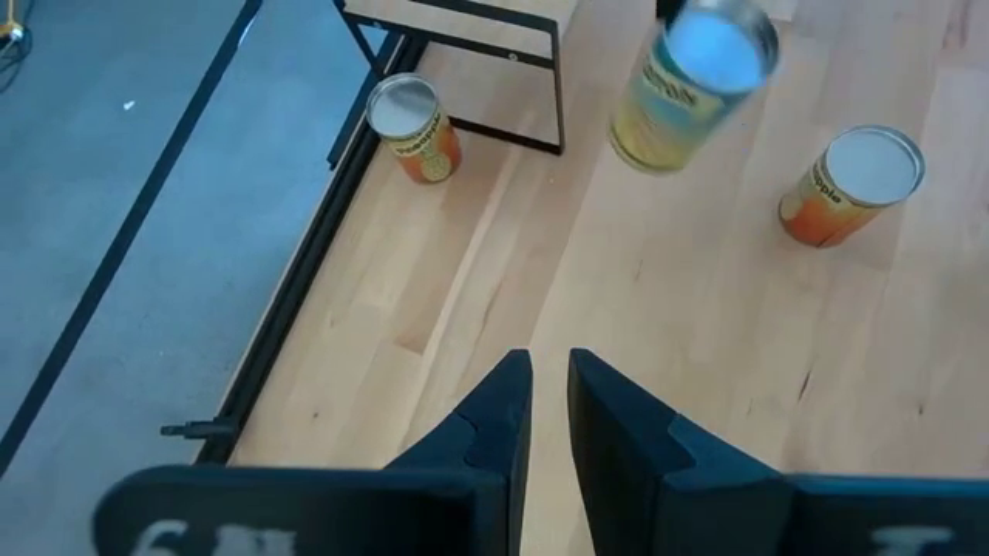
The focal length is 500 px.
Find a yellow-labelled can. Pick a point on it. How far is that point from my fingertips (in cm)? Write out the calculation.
Where the fingertips would meet: pixel (545, 370), depth ≈ 11.0 cm
Yellow-labelled can: pixel (688, 84), depth ≈ 27.2 cm
Ahead = object depth - fingertip depth = 27.2 - 11.0 = 16.2 cm
Right of the fingertips ≈ 9.4 cm
Down from the fingertips ≈ -12.8 cm
Straight-line distance = √(ahead² + right² + down²) = √(16.2² + 9.4² + (-12.8)²) = 22.7 cm
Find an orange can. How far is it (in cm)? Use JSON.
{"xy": [850, 186], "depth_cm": 37.6}
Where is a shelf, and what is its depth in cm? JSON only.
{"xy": [465, 33], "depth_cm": 40.9}
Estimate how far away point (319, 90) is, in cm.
165.3
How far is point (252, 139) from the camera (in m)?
1.64
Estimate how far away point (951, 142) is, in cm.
46.8
